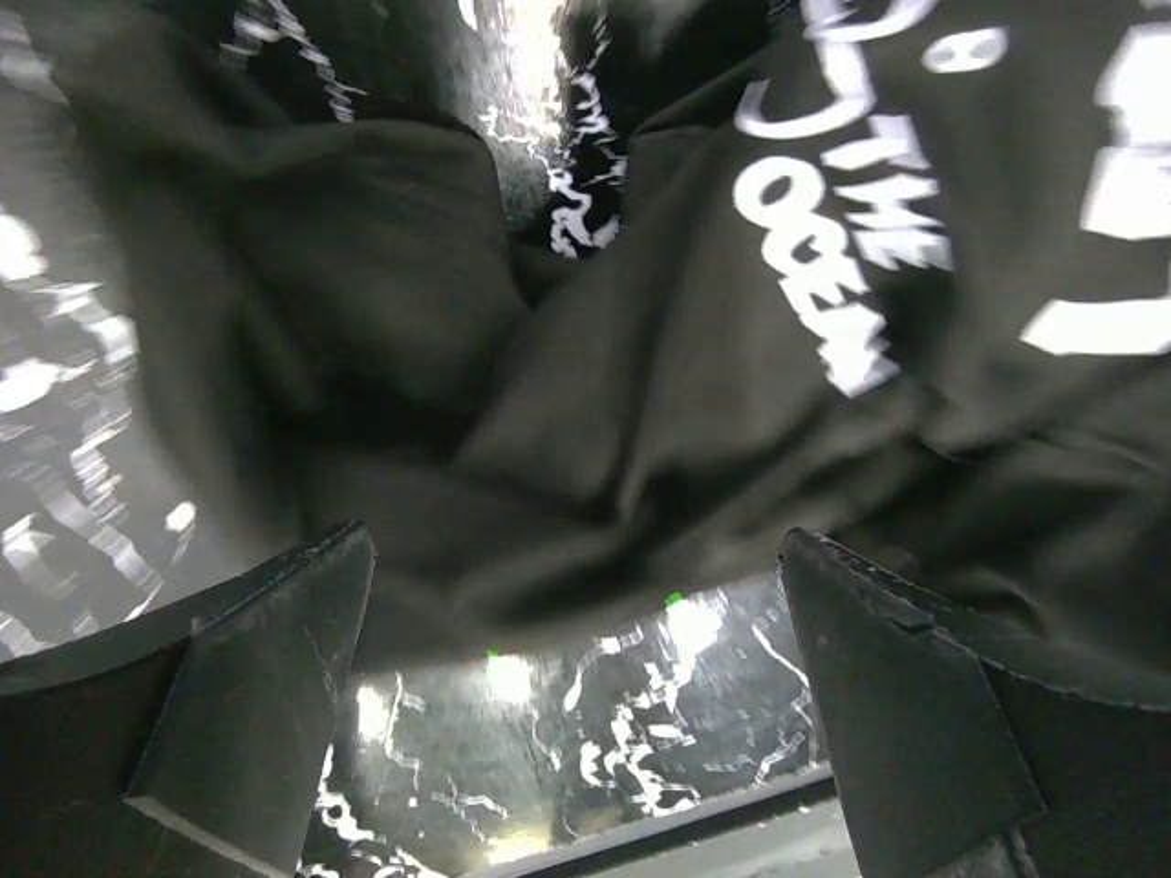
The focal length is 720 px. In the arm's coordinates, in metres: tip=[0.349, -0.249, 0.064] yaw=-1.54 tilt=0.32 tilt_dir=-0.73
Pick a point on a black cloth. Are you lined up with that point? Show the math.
Black cloth: pixel (818, 339)
Spot straight below the gripper: (537, 400)
Offset right in the picture ≈ 0.056 m
Offset up in the picture ≈ 0.033 m
Picture right, in the arm's axes = (cos(yaw), sin(yaw)) = (cos(-1.54), sin(-1.54)) = (0.031, -1.000)
Picture up, in the arm's axes = (-sin(yaw), cos(yaw)) = (1.000, 0.031)
Move = offset right × picture right + offset up × picture up = 0.056 × (0.031, -1.000) + 0.033 × (1.000, 0.031) = (0.035, -0.055) m
Goal = tip + move = (0.349, -0.249) + (0.035, -0.055) = (0.384, -0.304) m
Distance to move = √(0.035² + (-0.055)²) = 0.065 m
Lined up (within 0.02 m)? 0.065 ≥ 0.02, so no
